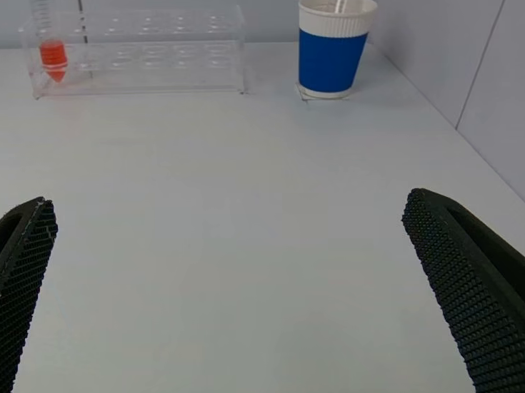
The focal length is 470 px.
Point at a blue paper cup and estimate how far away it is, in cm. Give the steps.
Location: (331, 31)
Edges: (337, 98), (338, 13)
Size in pixels = √((338 − 337)² + (98 − 13)²) = 85 px
Real size ≈ 8.8 cm
Depth = focal length × real size / size in pixels = 470 × 8.8 / 85 = 48.7 cm
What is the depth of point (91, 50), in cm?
61.9
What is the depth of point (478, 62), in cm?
40.8
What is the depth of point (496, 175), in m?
0.386
